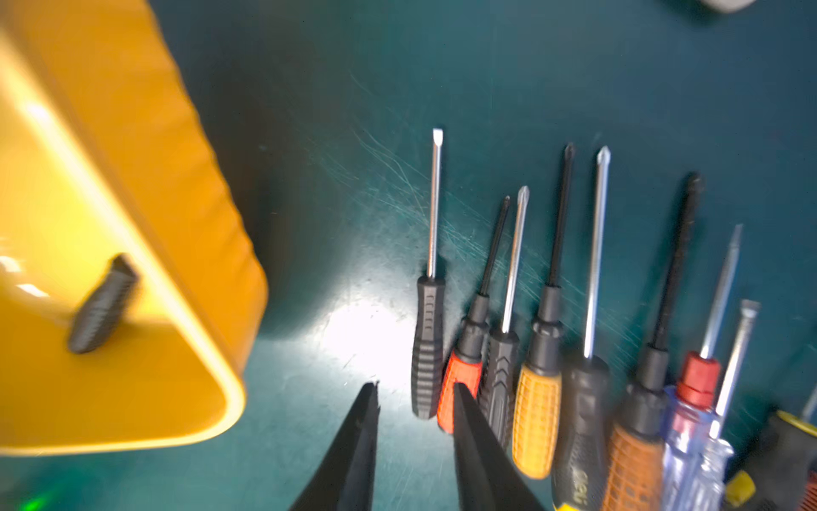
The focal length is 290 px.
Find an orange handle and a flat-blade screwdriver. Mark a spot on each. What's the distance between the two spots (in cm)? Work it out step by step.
Orange handle: pixel (636, 472), depth ~ 13.9 cm
Flat-blade screwdriver: pixel (427, 357), depth ~ 15.5 cm
Offset in the image plane ~ 11.1 cm
Depth offset = 15.5 - 13.9 = 1.6 cm
Distance = sqrt(offset in the image plane**2 + depth offset**2) = sqrt(11.1**2 + 1.6**2) = 11.2 cm
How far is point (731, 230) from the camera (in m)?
0.135
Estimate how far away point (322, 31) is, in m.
0.143
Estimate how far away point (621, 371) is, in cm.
15.5
